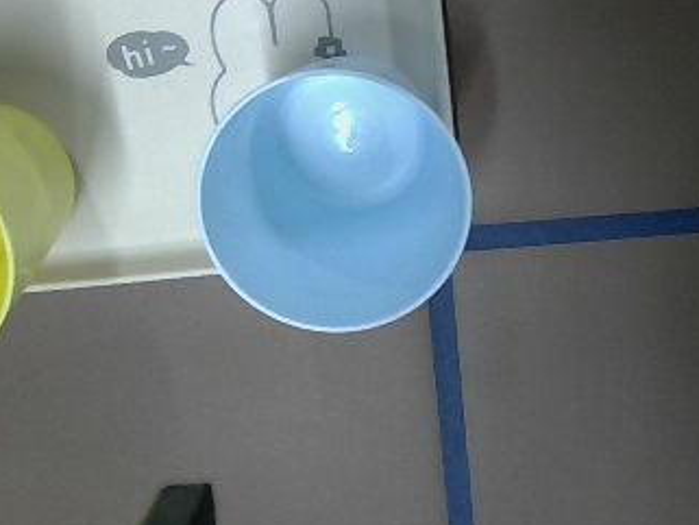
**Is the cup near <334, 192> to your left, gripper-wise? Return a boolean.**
True

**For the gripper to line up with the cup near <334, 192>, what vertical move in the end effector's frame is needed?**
Up: 0.6 inches

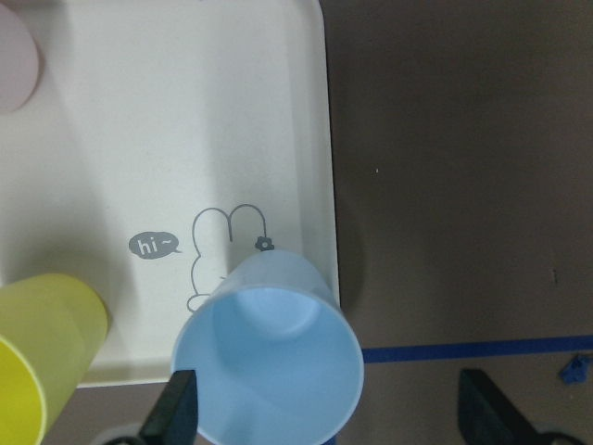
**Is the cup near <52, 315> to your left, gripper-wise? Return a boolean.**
True

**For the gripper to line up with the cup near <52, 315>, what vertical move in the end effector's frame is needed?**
Up: 0.4 inches

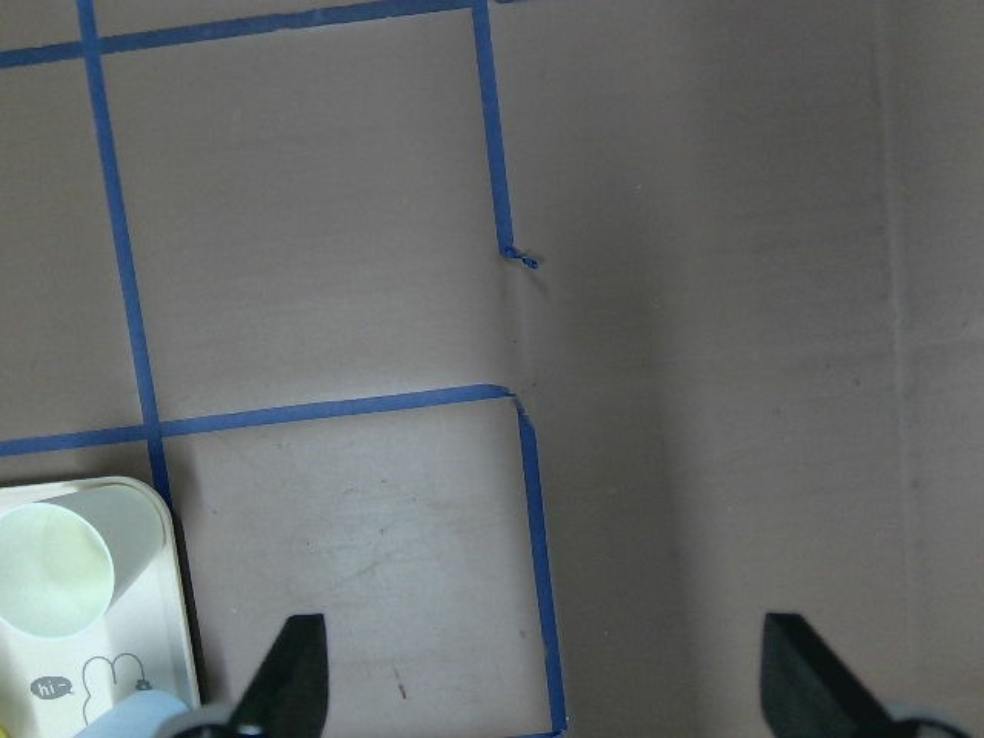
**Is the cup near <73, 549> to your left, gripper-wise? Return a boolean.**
True

